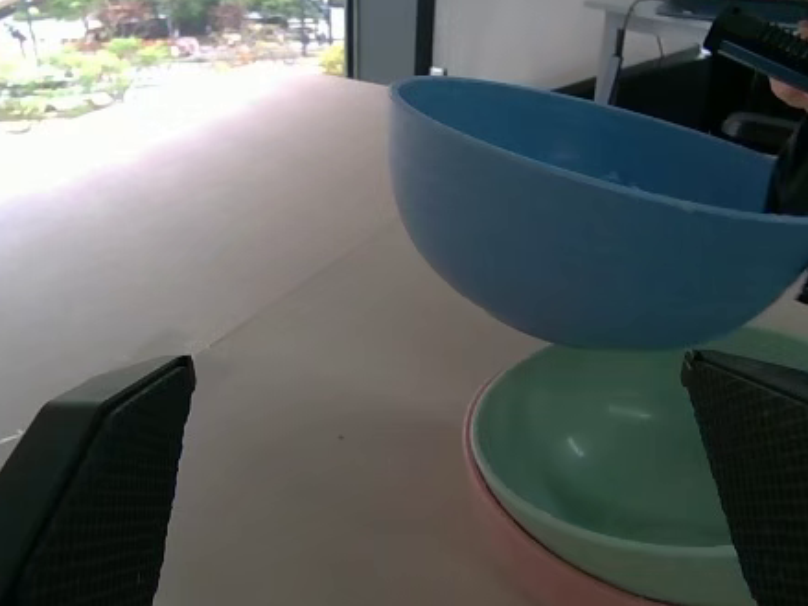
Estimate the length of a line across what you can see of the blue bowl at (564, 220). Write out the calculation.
True size ≈ 12.9 cm
Opposite edges: (392, 180), (799, 275)
Apparent size = √((799 − 392)² + (275 − 180)²) = 418 px
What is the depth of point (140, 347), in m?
0.39
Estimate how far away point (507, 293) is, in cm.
23.0
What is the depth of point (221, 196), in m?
0.55
